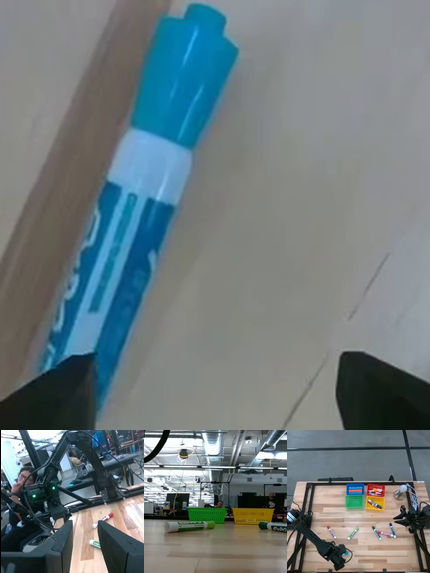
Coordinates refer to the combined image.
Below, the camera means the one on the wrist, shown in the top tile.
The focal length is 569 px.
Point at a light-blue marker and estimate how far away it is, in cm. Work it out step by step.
Pixel: (131, 226)
Edge pixels: (103, 189), (173, 215)
Apparent span = √((173 − 103)² + (215 − 189)²) = 75 px
Real span ≈ 1.7 cm
Depth = focal length × real span ÷ apparent span = 569 × 1.7 ÷ 75 = 12.9 cm
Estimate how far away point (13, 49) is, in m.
0.124
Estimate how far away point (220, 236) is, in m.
0.144
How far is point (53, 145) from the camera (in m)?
0.131
